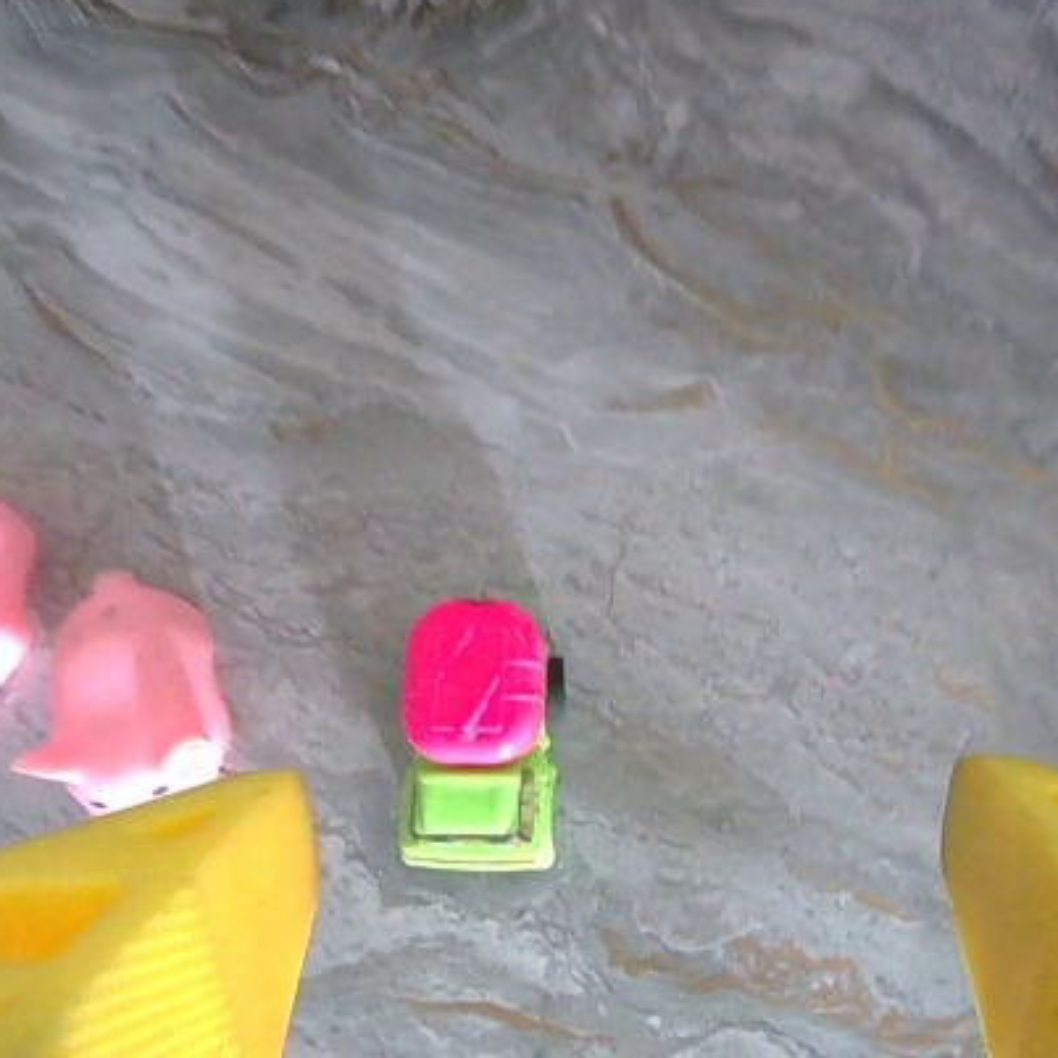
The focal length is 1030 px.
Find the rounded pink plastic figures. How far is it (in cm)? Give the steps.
Pixel: (130, 690)
Opposite edges: (51, 665), (229, 749)
Size in pixels = √((229 − 51)² + (749 − 665)²) = 197 px
Physical size ≈ 3.6 cm
Distance from the camera = focal length × physical size ÷ size in pixels = 1030 × 3.6 ÷ 197 = 18.8 cm
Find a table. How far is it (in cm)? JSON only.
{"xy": [880, 322], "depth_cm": 23.9}
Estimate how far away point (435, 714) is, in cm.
18.1
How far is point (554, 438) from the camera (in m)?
0.23
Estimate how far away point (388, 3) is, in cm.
25.2
